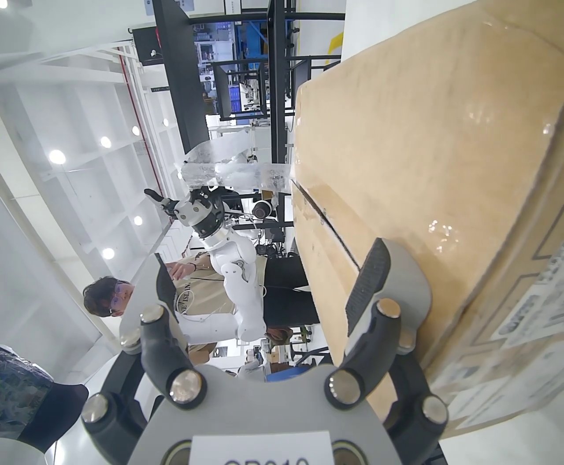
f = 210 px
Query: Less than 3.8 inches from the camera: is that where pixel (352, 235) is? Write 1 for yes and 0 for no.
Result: 0
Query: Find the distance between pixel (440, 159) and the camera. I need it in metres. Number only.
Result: 0.080
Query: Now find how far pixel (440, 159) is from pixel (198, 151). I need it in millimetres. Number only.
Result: 405
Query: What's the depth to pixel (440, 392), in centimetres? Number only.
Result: 8.9
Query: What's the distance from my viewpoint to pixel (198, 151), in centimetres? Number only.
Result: 40.2
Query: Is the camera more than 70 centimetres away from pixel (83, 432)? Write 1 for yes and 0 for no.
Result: 0
